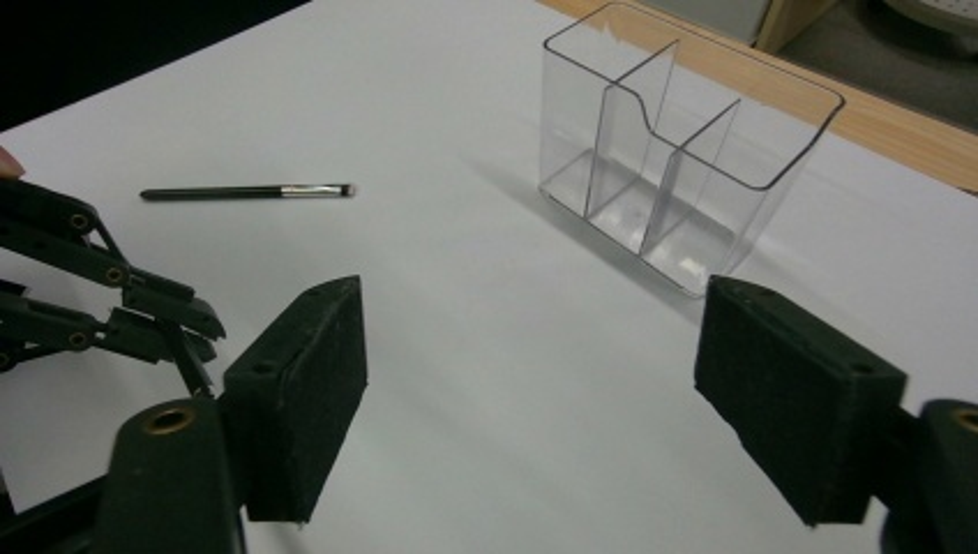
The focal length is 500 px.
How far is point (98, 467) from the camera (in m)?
0.237
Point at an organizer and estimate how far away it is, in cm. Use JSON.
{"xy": [667, 98], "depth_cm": 27.8}
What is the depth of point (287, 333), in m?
0.078
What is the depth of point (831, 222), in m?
0.302
